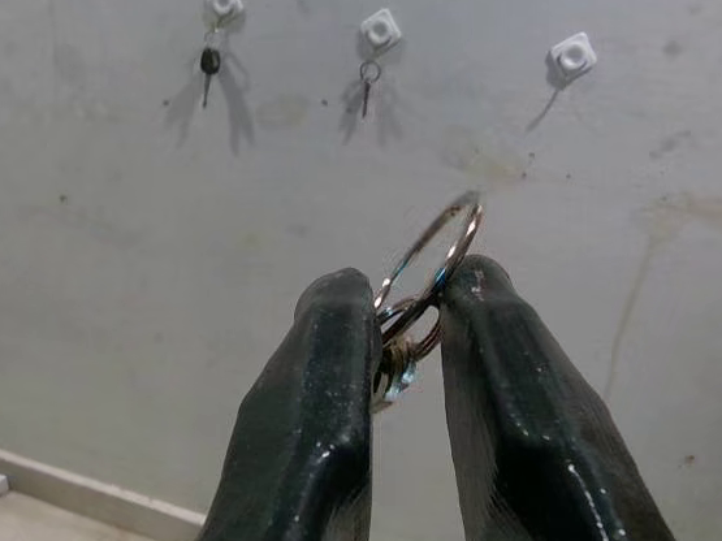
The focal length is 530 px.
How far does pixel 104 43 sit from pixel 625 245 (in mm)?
830

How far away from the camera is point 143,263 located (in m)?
0.886

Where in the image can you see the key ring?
(433, 260)

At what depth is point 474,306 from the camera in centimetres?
8.0

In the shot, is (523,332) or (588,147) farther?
(588,147)

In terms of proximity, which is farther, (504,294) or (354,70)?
(354,70)

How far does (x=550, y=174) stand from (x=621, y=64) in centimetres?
15.6

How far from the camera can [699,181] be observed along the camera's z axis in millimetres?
665

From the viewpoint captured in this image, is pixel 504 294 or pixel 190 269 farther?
pixel 190 269

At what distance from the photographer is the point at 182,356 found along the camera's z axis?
91.6 cm

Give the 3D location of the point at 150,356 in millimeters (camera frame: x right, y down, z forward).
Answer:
(-373, 153, 930)

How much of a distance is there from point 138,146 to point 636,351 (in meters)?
0.818

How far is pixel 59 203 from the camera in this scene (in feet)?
2.923

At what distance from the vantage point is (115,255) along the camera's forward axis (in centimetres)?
89.3

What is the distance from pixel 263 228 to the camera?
32.33 inches

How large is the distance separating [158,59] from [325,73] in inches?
10.76

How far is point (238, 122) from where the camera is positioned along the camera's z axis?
2.566ft

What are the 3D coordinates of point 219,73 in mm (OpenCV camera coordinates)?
(-210, -291, 769)
